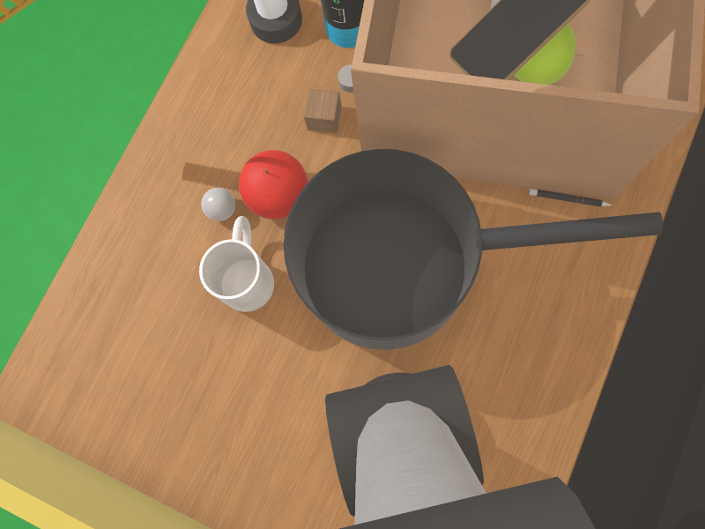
(1) What's the camera depth reading for the cube @ [322, 111]? No need to be exact.
Solution: It's 76 cm away.
(2) Find the distance between the mug @ [237, 271] and the camera. No need to be exact.
Solution: That's 76 cm.
(3) Which sits further from the lens, the ball @ [218, 204] or the point at [605, 467]?
Solution: It's the point at [605, 467].
(4) Less than 100 cm between the lens and the point at [623, 4]?
Solution: yep
(5) Depth reading at the pen @ [567, 197]? No need to be exact.
Solution: It's 75 cm away.
(6) Depth ordering question: the point at [316, 164] in front of the point at [33, 50] relative to the camera?
Solution: yep
